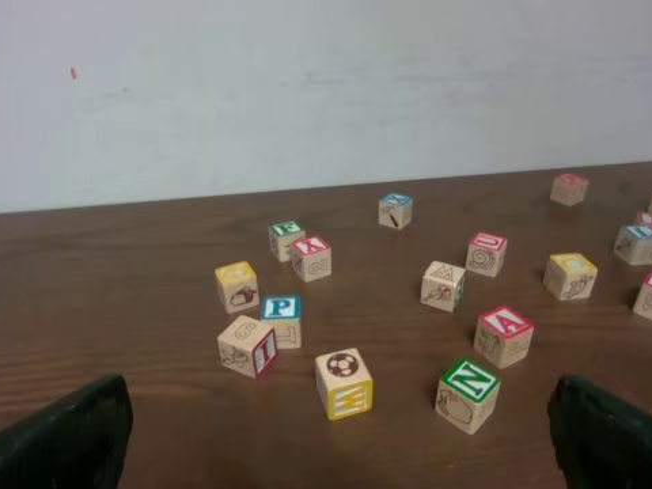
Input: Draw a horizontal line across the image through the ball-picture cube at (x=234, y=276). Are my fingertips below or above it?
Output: Below.
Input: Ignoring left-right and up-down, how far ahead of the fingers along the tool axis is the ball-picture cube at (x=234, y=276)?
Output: 0.262 metres.
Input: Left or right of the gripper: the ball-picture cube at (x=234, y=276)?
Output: Left.
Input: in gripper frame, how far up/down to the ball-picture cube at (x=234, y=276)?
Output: Down by 0.121 metres.
